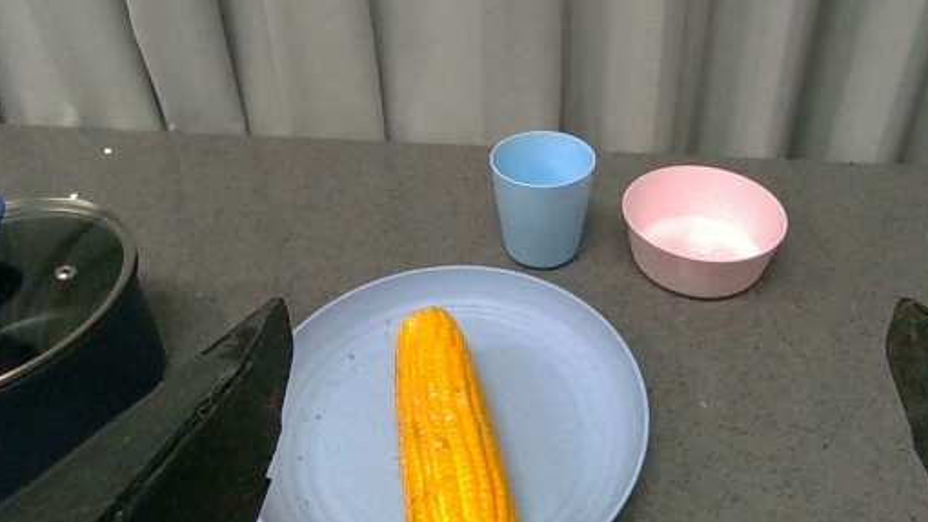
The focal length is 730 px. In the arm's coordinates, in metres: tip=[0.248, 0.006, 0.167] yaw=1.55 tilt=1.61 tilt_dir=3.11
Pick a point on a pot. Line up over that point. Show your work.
Pot: at (24, 371)
Where the gripper would land: below the image
Offset right in the image ≈ -0.256 m
Offset up in the image ≈ 0.186 m
Image right, in the arm's axes = (cos(yaw), sin(yaw)) = (cos(1.55), sin(1.55)) = (0.021, 1.000)
Image up, in the arm's axes = (-sin(yaw), cos(yaw)) = (-1.000, 0.021)
Move = offset right × image right + offset up × image up = -0.256 × (0.021, 1.000) + 0.186 × (-1.000, 0.021) = (-0.191, -0.252) m
New position = tip + move = (0.248, 0.006) + (-0.191, -0.252) = (0.057, -0.246) m
Distance to move = √((-0.191)² + (-0.252)²) = 0.316 m
Lined up before moving (within 0.02 m)? 0.316 ≥ 0.02, so no
